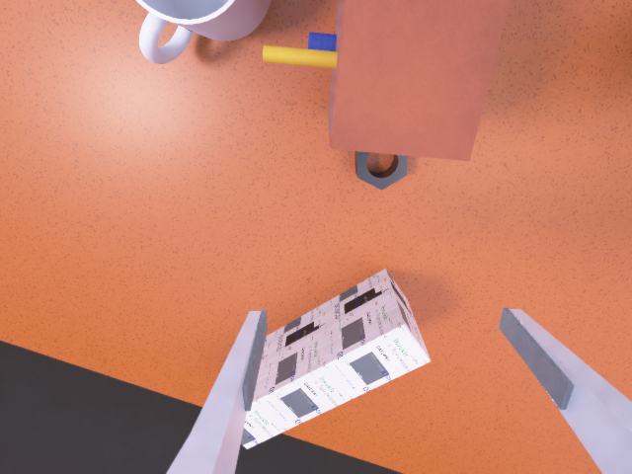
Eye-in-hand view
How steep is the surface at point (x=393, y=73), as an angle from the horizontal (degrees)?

0

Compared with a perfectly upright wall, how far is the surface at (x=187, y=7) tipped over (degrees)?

89

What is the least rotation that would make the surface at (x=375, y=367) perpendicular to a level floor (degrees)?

90

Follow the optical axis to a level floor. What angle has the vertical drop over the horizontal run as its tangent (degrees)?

67

